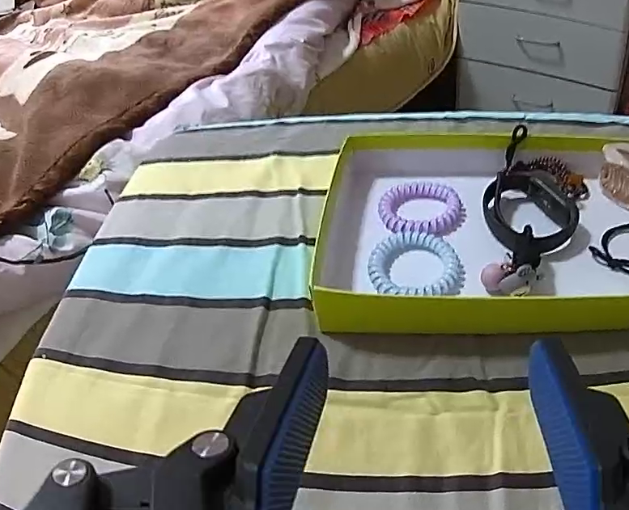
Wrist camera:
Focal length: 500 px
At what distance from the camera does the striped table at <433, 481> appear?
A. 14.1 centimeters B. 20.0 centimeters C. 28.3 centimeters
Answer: B
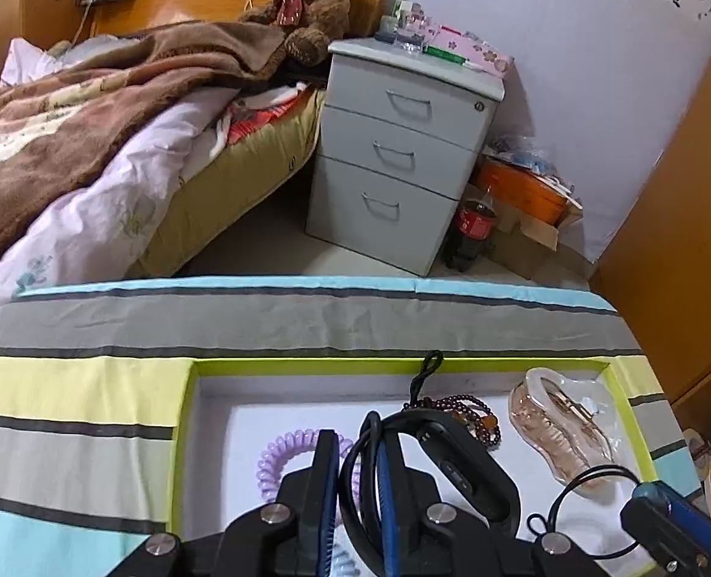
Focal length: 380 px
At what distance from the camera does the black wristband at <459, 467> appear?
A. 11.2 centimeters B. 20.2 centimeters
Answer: A
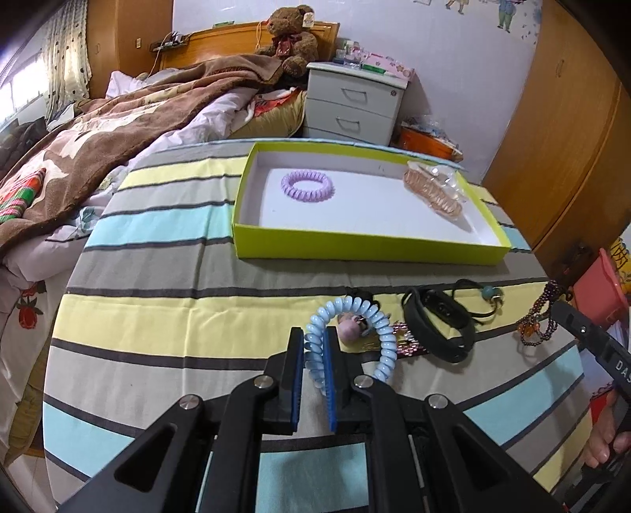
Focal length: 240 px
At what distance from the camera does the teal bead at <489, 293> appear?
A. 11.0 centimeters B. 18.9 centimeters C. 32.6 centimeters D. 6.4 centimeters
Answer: B
